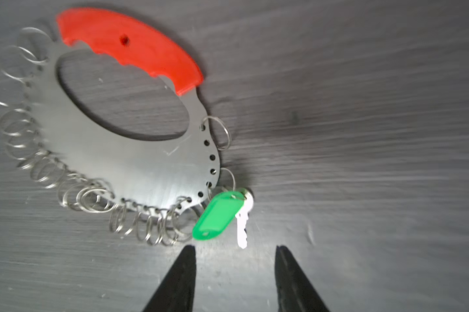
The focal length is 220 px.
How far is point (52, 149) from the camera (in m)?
0.183
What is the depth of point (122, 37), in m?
0.148
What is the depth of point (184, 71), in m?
0.140
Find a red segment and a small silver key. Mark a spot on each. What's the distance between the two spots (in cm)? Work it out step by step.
Red segment: pixel (115, 34), depth ≈ 14.8 cm
Small silver key: pixel (242, 216), depth ≈ 14.9 cm
Gap in the image plane ≈ 14.3 cm
Depth gap = 14.9 − 14.8 = 0.1 cm
Distance = √(gap in the image plane² + depth gap²) = √(14.3² + 0.1²) = 14.3 cm
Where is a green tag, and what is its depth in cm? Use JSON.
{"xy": [226, 203], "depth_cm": 13.2}
